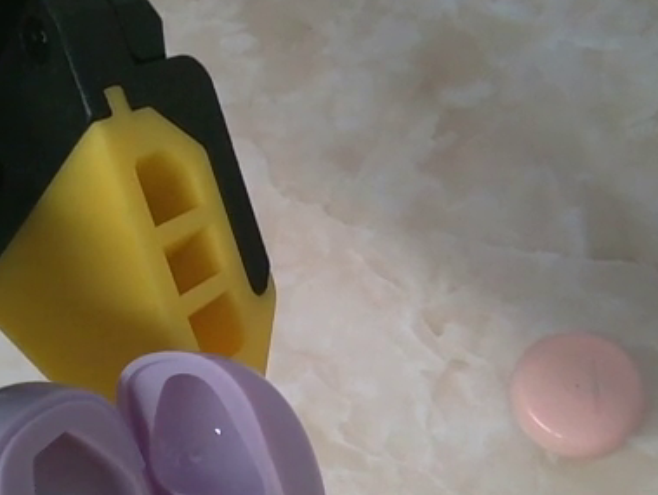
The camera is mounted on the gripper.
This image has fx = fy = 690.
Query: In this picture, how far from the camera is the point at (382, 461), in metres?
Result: 0.278
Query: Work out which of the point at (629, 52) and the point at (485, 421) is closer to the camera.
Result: point at (485, 421)
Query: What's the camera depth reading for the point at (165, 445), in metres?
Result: 0.085
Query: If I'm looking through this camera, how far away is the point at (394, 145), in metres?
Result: 0.348
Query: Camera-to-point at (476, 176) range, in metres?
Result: 0.332
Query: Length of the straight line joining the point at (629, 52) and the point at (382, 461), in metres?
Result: 0.231
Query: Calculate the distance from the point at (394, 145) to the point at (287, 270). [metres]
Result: 0.083
